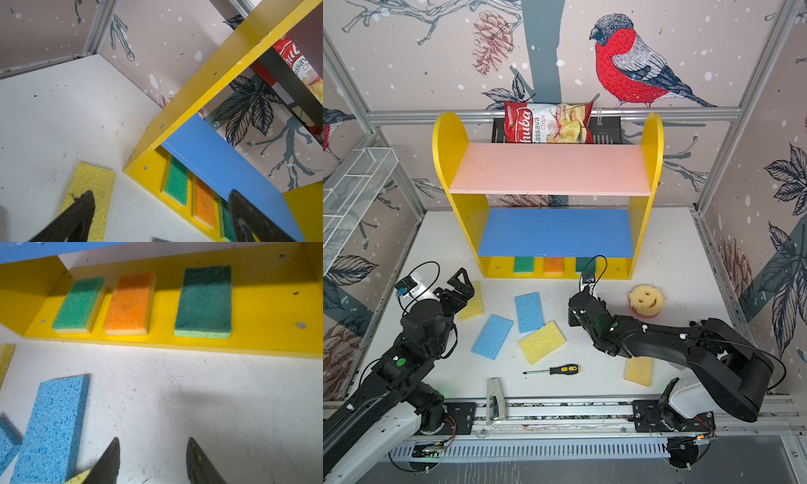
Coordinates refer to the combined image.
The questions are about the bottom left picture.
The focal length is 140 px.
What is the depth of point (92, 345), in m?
0.246
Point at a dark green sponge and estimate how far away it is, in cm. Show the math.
Position in the image: (204, 300)
Endpoints: (179, 302), (232, 302)
Size in the image = 232 - 179 = 53 px
Real size ≈ 6.9 cm
Depth = focal length * real size / size in the image = 140 * 6.9 / 53 = 18.2 cm
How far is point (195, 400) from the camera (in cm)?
17.2
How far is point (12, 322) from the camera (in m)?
0.266
